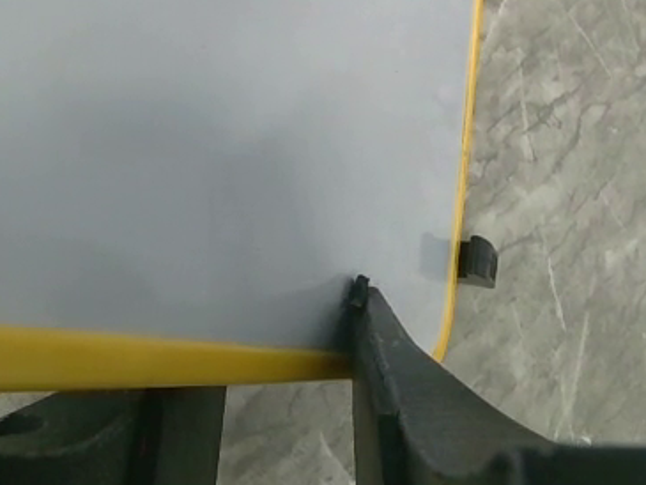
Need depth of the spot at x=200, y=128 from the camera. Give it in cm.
About 11.3 cm.
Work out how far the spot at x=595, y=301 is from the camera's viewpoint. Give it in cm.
About 29.8 cm.
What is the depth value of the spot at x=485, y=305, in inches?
About 10.8 in.
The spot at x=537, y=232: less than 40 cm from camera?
Yep.
